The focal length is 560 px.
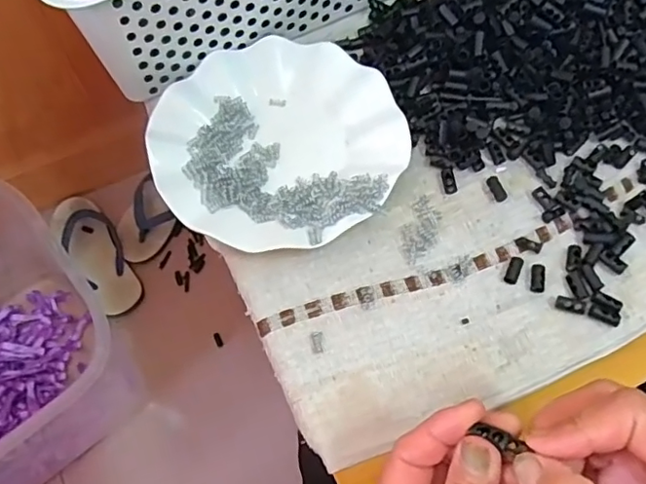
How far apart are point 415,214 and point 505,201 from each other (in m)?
0.07

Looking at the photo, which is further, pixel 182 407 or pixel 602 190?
pixel 182 407

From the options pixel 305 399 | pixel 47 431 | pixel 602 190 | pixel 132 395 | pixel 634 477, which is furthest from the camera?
pixel 132 395

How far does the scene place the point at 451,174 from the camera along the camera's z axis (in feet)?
1.35

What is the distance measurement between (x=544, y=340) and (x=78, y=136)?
813 mm

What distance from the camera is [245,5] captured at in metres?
0.42

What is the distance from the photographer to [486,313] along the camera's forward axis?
1.223ft

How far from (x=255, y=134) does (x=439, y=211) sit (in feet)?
0.50

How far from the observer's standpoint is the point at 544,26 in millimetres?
423

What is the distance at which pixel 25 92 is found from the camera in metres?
0.77

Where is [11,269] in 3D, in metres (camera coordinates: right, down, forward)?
(-0.502, 0.044, 0.898)

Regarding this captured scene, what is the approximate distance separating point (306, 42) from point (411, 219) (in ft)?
0.61

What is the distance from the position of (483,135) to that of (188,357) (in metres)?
0.65

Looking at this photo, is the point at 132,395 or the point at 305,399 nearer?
the point at 305,399

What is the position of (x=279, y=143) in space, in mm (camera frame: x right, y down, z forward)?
(-34, -76, 430)

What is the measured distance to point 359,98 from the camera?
0.43 m

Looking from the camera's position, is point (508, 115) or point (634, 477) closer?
point (634, 477)

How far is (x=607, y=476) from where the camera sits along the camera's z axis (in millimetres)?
260

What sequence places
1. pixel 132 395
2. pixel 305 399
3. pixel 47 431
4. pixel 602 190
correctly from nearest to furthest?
pixel 305 399 < pixel 602 190 < pixel 47 431 < pixel 132 395

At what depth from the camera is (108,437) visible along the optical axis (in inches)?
31.83

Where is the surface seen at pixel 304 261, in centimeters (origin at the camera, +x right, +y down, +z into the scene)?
(-1.3, 1.4, 38.9)

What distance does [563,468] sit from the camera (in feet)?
0.77

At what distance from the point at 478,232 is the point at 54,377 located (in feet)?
2.27
